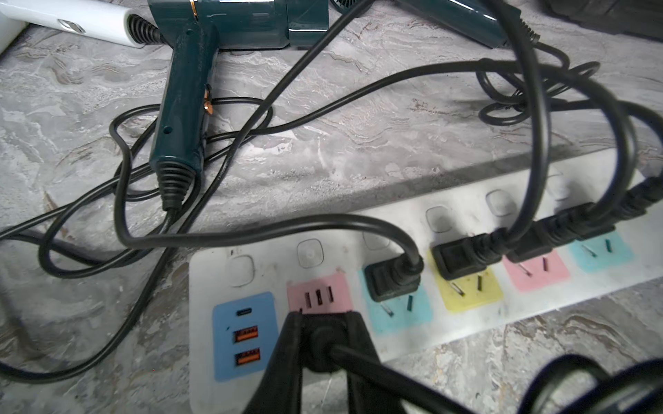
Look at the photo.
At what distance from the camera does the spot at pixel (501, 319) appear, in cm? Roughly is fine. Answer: 12
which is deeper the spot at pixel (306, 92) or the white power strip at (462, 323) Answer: spot at pixel (306, 92)
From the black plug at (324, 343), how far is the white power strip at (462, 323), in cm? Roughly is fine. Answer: 9
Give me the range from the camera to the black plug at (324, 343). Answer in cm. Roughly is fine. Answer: 8
